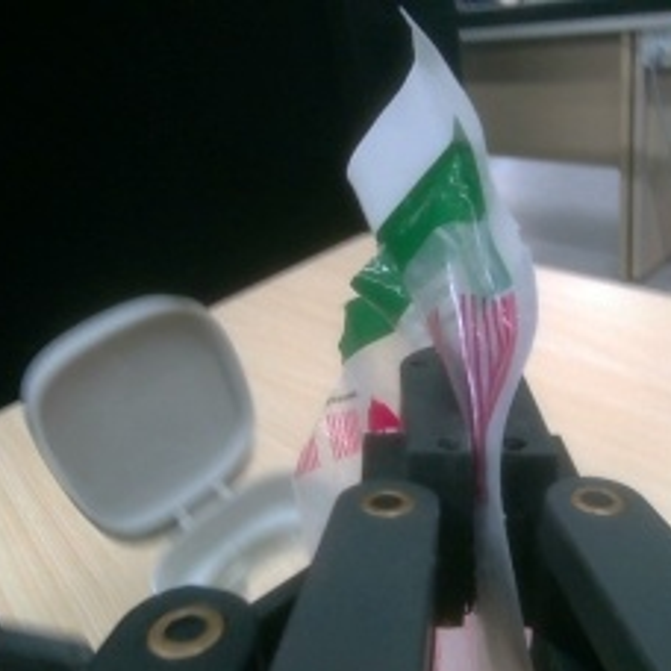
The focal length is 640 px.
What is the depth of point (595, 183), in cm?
249.3
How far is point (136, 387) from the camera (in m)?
0.22
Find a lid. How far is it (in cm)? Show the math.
Position in the image: (136, 398)
Edge pixels: (49, 461), (238, 366)
Size in pixels = sqrt((238 - 49)^2 + (461 - 366)^2) = 212 px
Physical size: about 7.3 cm
Depth = focal length * physical size / size in pixels = 640 * 7.3 / 212 = 22.0 cm
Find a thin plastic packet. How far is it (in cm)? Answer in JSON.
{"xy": [442, 286], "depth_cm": 10.3}
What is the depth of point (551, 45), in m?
1.75
